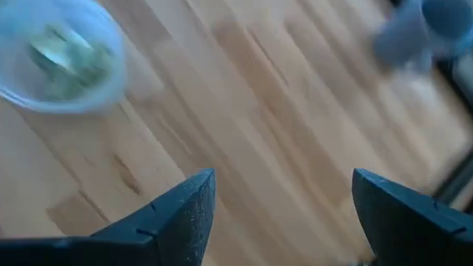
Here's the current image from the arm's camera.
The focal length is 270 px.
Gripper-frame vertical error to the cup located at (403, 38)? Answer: 1.8in up
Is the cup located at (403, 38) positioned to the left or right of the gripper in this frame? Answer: Right
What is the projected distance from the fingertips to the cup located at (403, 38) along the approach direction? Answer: 11.0in
